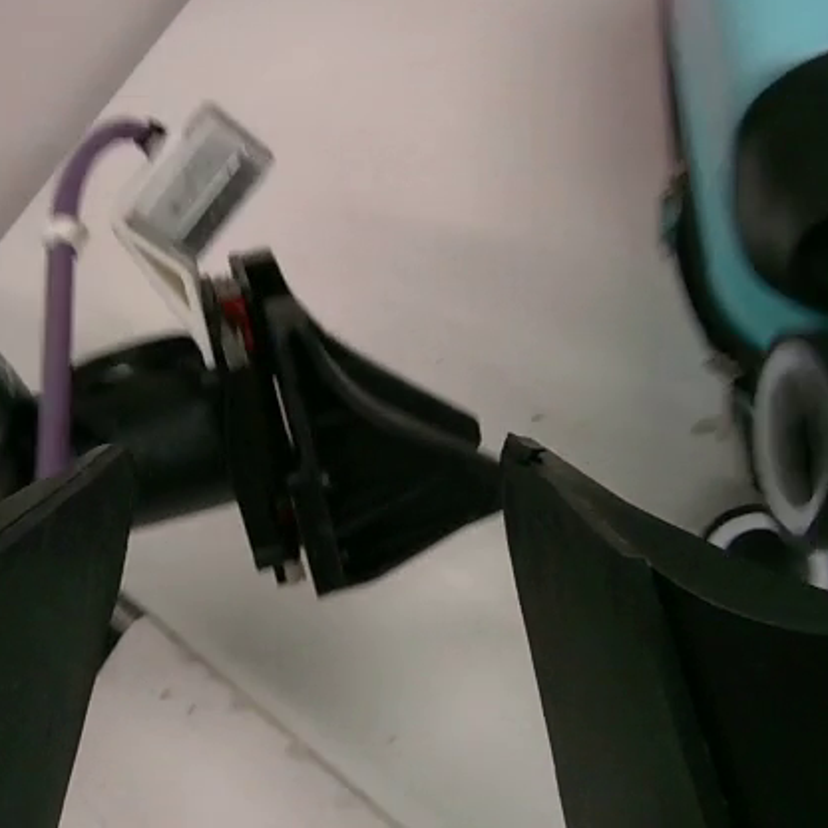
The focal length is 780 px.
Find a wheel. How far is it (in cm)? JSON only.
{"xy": [821, 401], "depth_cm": 18.1}
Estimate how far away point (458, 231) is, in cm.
49.4
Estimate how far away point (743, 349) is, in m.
0.271
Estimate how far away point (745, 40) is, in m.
0.203
